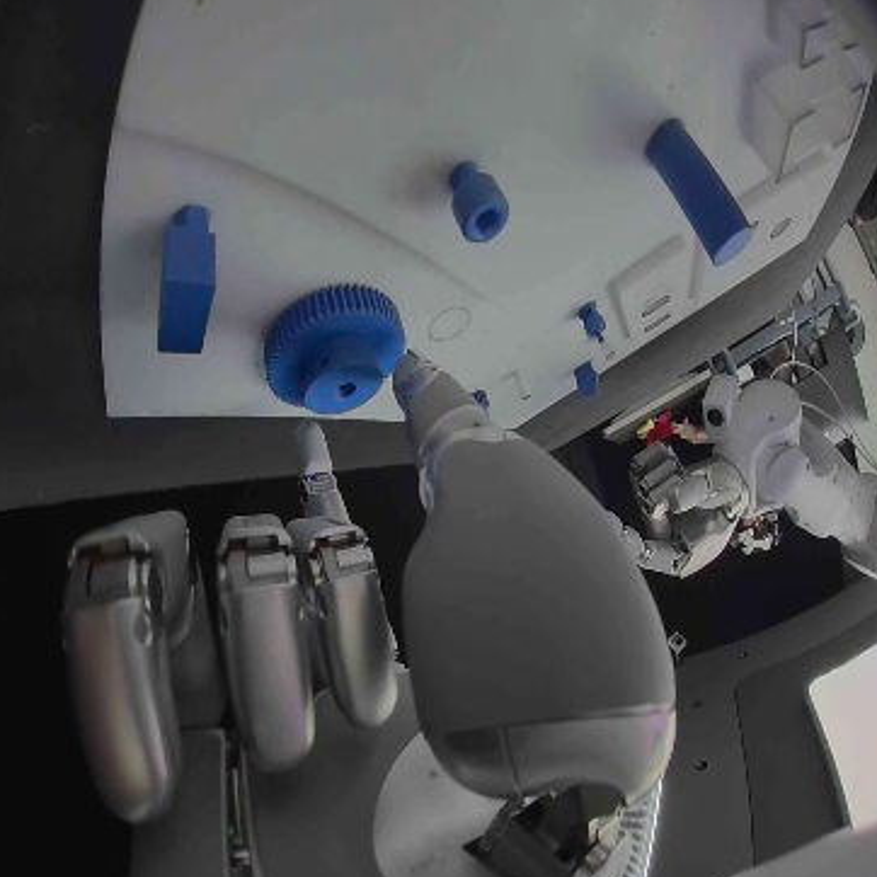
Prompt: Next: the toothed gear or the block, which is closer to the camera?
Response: The block

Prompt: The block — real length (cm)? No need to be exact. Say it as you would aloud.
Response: Three centimetres

